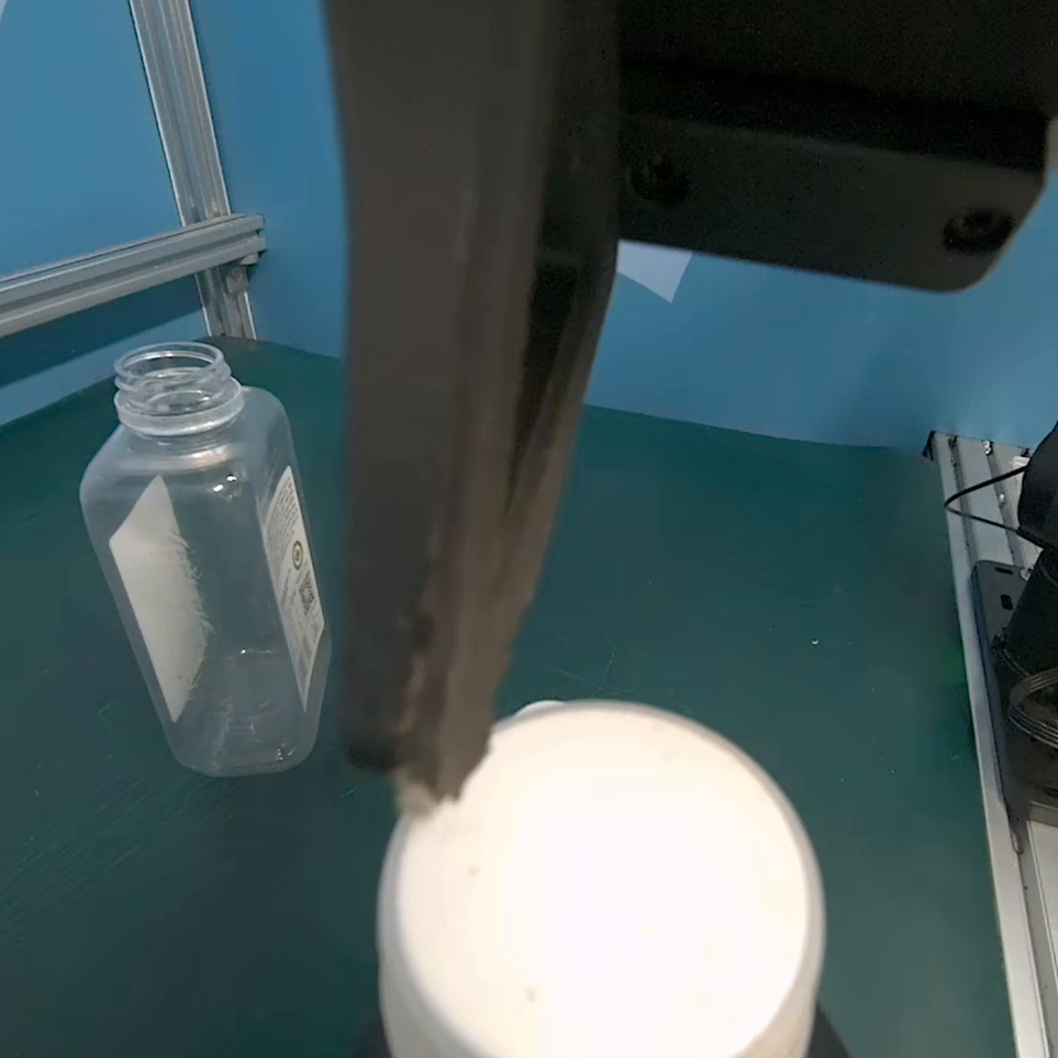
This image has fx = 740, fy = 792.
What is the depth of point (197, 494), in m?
0.243
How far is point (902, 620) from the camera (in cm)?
43.0
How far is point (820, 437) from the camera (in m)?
0.632
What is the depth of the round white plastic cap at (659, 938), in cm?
6.3
